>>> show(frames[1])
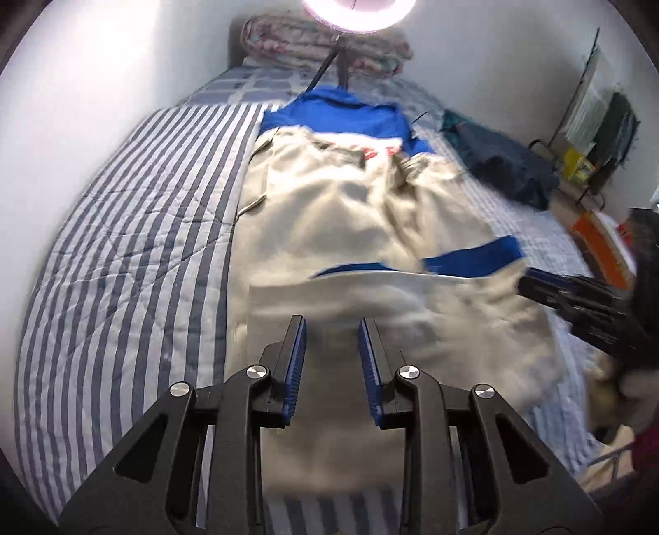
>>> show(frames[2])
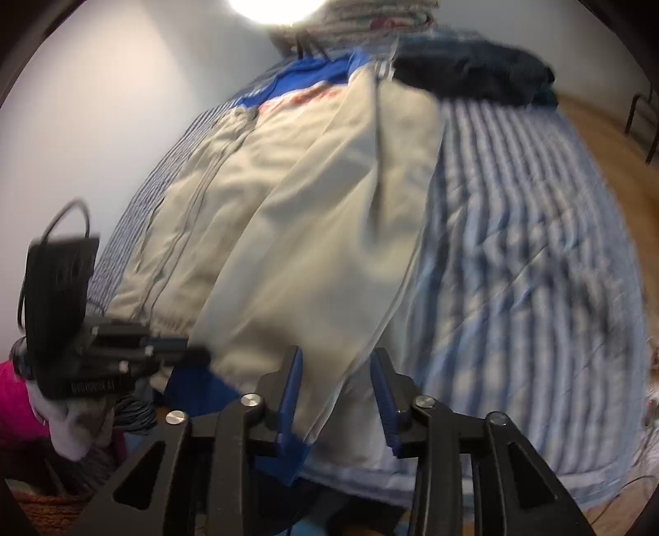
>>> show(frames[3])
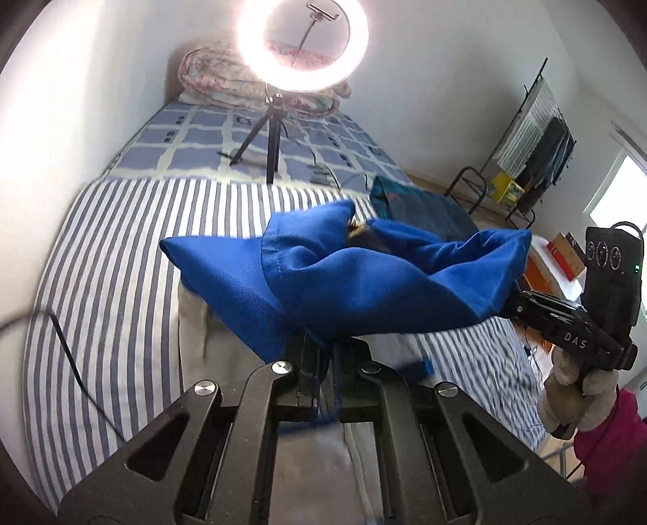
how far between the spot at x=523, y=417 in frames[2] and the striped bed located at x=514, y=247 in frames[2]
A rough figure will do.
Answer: 0.15 metres
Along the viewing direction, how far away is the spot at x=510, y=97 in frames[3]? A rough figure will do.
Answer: 1.53 metres
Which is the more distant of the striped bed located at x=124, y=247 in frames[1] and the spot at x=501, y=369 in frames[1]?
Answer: The striped bed located at x=124, y=247 in frames[1]
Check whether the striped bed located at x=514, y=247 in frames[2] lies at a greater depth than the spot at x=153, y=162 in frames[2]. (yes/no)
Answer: No
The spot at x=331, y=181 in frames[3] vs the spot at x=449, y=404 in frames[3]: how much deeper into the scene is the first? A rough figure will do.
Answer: 0.65 metres
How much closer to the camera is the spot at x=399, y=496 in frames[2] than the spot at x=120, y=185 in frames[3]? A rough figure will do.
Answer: 0.23 metres
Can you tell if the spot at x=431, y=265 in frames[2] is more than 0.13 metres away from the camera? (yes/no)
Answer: Yes
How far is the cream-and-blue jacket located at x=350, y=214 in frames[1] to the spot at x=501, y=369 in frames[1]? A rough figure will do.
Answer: 0.20 metres
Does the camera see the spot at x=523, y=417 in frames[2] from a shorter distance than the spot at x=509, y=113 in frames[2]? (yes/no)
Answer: Yes
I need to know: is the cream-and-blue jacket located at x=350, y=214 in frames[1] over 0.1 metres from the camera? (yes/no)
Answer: Yes
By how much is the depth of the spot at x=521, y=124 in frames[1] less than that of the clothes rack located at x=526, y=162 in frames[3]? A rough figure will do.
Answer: 0.23 metres
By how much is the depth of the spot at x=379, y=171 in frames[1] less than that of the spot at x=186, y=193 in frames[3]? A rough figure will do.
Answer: 0.10 metres
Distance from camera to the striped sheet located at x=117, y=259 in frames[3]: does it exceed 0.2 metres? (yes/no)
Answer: Yes
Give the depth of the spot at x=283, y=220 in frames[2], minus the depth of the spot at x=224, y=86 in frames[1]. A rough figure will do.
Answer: -0.42 metres
